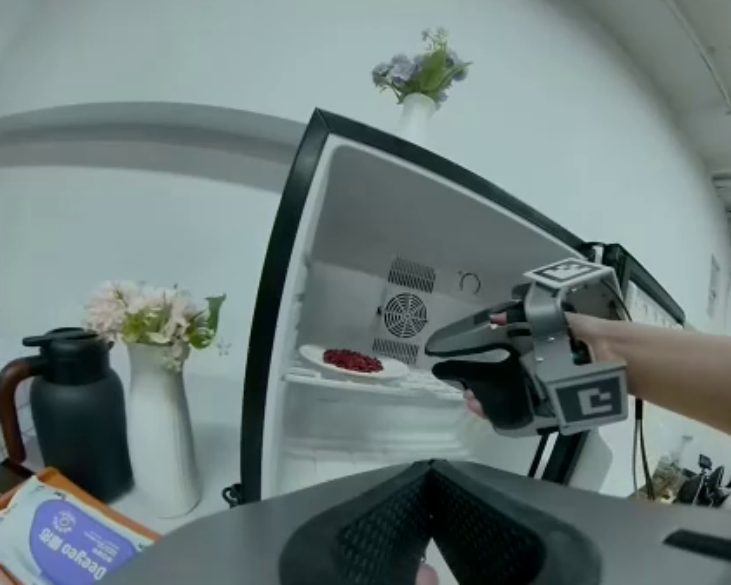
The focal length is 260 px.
Along the camera's viewing axis, pixel (x=526, y=443) is 0.313 m out.
Pixel (x=634, y=161) appears at a camera distance of 0.858 m.
The distance from the camera to pixel (x=401, y=192) comes out to 0.301 m.
A straight line from pixel (x=526, y=443) to pixel (x=589, y=190) would be 1.042 m long.
From the viewpoint of this photo, pixel (x=338, y=338) is 0.453 m away.
